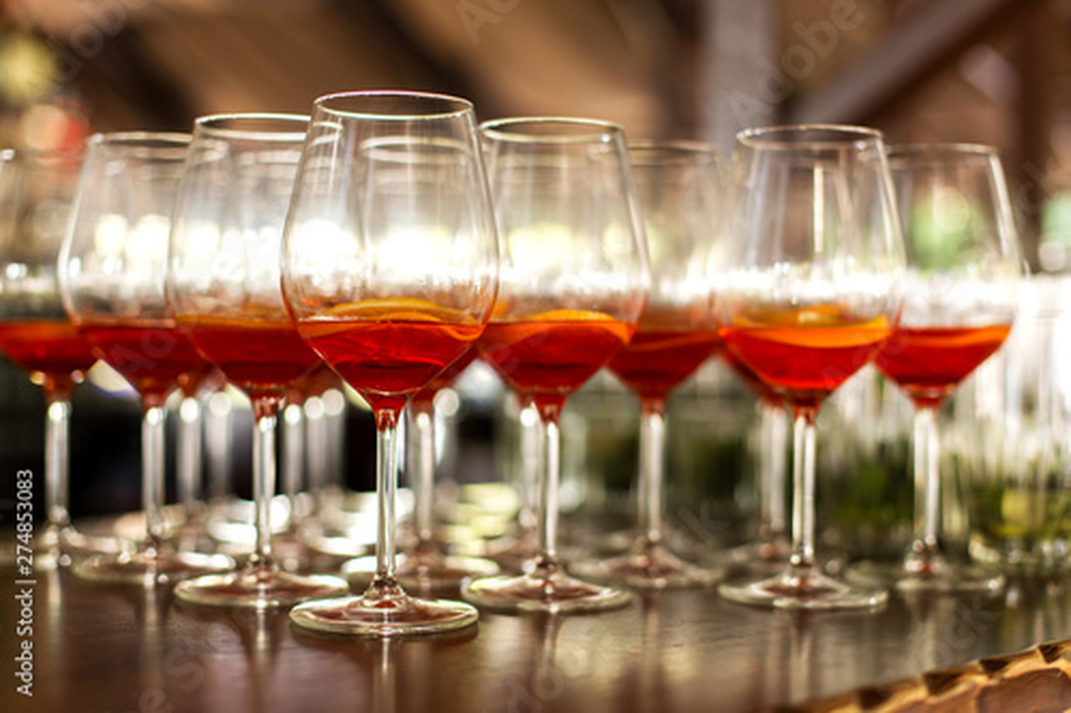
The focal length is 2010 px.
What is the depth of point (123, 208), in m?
0.999
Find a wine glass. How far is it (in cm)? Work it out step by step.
Pixel: (390, 290)
Edges: (382, 632), (395, 93)
Size in pixels = sqrt((395 - 382)**2 + (632 - 93)**2) = 539 px
Real size ~ 21.8 cm
Distance from the camera = focal length * real size / size in pixels = 2010 * 21.8 / 539 = 81.3 cm
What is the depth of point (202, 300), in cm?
91.0
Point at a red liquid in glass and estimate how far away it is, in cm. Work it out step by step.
Pixel: (390, 345)
Edges: (315, 350), (474, 341)
Size in pixels = sqrt((474 - 315)**2 + (350 - 341)**2) = 159 px
Real size ~ 6.5 cm
Distance from the camera = focal length * real size / size in pixels = 2010 * 6.5 / 159 = 82.2 cm
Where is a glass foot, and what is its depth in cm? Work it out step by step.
Pixel: (384, 613)
Edges: (290, 613), (478, 613)
Size in pixels = 478 - 290 = 188 px
Real size ~ 7.6 cm
Distance from the camera = focal length * real size / size in pixels = 2010 * 7.6 / 188 = 81.3 cm
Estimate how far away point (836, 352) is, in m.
0.930
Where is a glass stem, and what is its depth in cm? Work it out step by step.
Pixel: (386, 497)
Edges: (382, 587), (386, 410)
Size in pixels = sqrt((386 - 382)**2 + (587 - 410)**2) = 177 px
Real size ~ 7.3 cm
Distance from the camera = focal length * real size / size in pixels = 2010 * 7.3 / 177 = 82.9 cm
